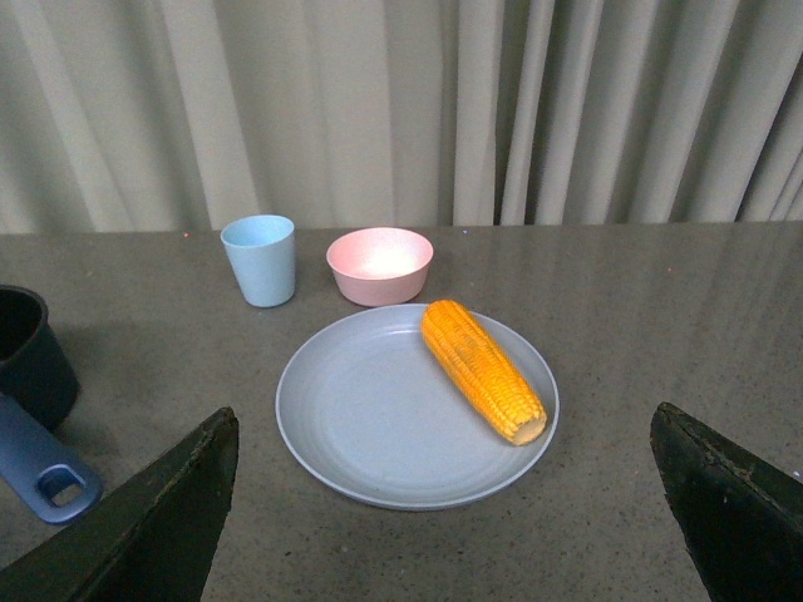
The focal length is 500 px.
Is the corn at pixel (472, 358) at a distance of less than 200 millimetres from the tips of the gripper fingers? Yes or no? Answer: no
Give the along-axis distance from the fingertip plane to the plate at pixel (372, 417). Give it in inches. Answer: 9 inches
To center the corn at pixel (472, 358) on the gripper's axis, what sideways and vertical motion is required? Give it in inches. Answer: 2 inches right, 7 inches down
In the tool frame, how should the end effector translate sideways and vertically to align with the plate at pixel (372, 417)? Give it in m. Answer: 0.03 metres left, 0.21 metres down
